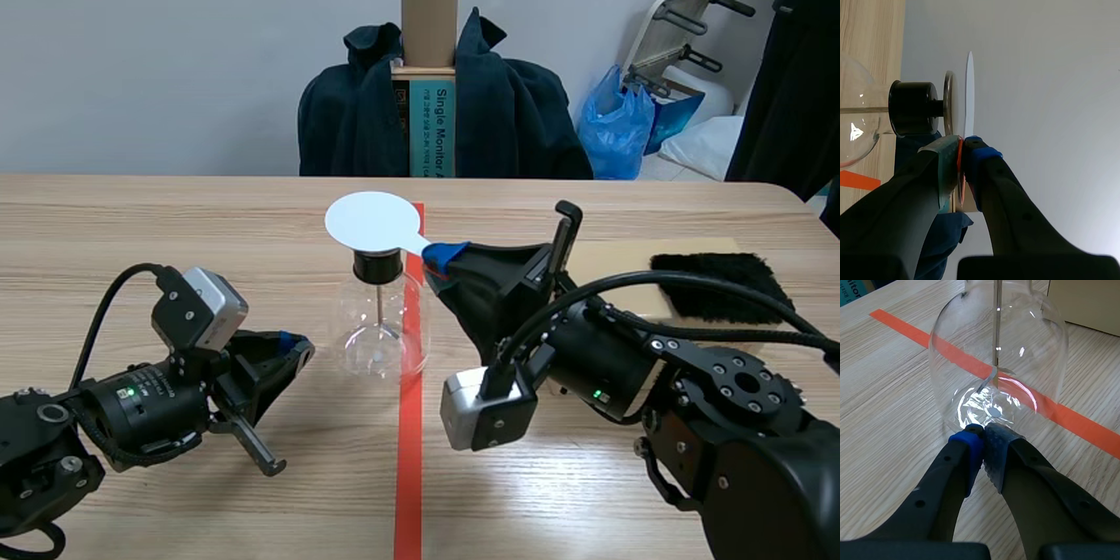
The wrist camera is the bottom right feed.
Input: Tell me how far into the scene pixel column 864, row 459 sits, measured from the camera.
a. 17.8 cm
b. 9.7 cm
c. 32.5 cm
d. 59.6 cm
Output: a
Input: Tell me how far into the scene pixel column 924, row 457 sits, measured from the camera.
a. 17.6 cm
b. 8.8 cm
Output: a
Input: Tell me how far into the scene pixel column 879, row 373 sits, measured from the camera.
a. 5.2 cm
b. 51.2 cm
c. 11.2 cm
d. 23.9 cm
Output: d
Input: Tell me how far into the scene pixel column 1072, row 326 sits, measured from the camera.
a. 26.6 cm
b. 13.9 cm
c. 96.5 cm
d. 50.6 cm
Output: a
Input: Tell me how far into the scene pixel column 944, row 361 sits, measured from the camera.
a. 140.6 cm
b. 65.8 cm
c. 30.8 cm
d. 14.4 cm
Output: d
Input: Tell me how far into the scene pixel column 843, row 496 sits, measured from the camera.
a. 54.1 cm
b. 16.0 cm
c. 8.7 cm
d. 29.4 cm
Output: b
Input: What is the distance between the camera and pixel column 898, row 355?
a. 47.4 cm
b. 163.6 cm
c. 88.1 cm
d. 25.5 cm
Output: d
